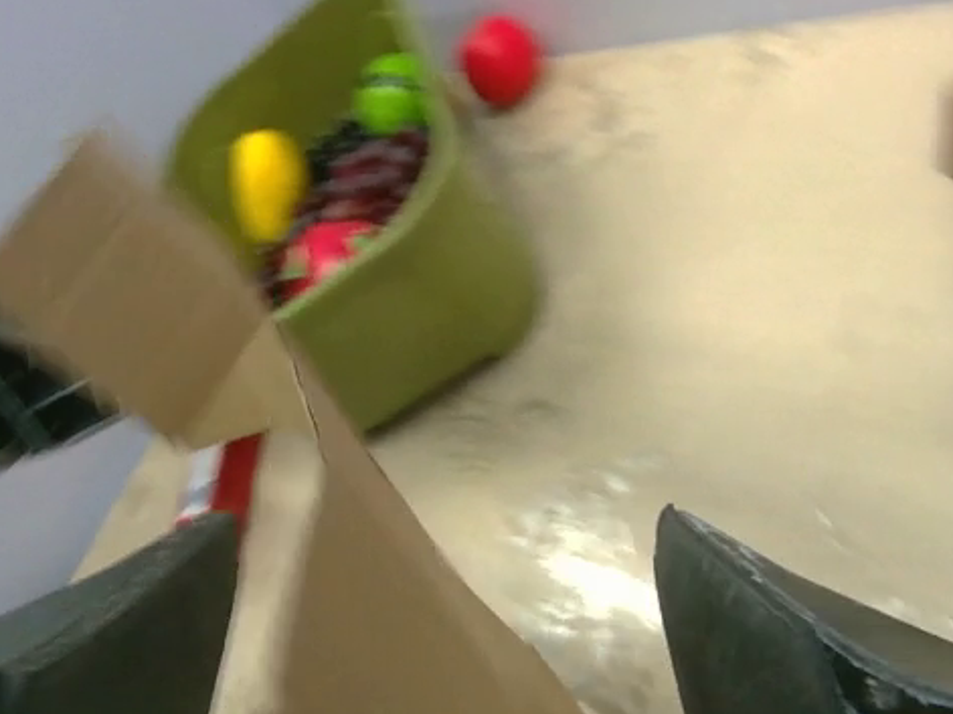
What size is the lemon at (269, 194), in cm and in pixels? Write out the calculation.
Actual size ≈ 10.3 cm
Edge pixels: (269, 130), (269, 241)
Size in pixels = 241 − 130 = 111 px
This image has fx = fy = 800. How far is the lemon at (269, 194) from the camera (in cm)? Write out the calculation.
Distance from the camera = focal length × actual size ÷ size in pixels = 800 × 10.3 ÷ 111 = 74.2 cm
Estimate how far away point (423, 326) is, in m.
0.552
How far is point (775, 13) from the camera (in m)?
0.604
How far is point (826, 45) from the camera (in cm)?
57.5
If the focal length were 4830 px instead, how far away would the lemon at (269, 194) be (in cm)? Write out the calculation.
Distance from the camera = focal length × actual size ÷ size in pixels = 4830 × 10.3 ÷ 111 = 448.2 cm
